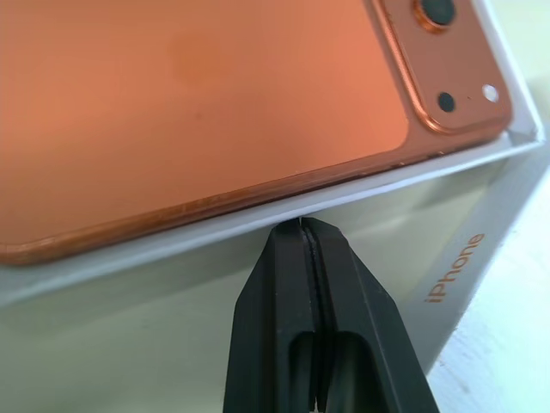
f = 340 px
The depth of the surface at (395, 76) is 9.6 cm.
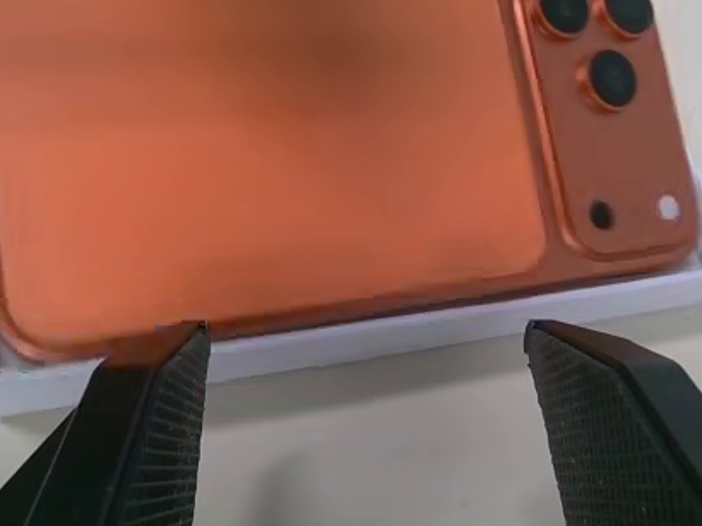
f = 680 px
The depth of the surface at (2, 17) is 12.3 cm.
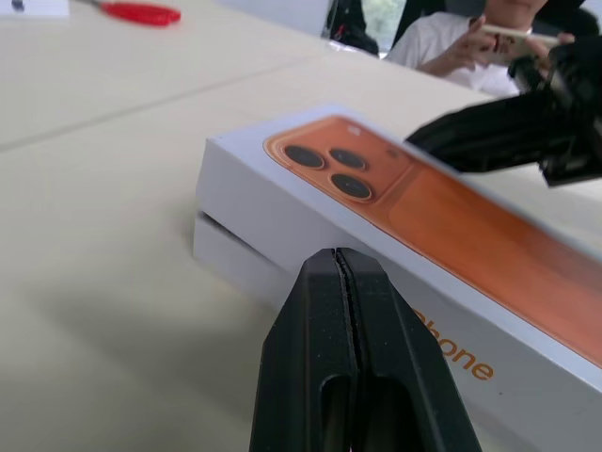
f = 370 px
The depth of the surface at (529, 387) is 9.5 cm.
